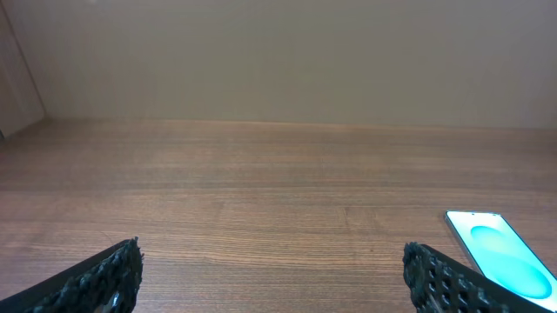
Operator check: the phone at (501, 256) left or right of TCP?
Right, no doubt.
In the wrist image, what vertical offset does the phone at (501, 256) have from the end effector's pointing axis?
A correction of 156 millimetres down.
Robot, how far forward along the approach axis is the phone at (501, 256) from your fingertips?
The phone at (501, 256): 154 millimetres.
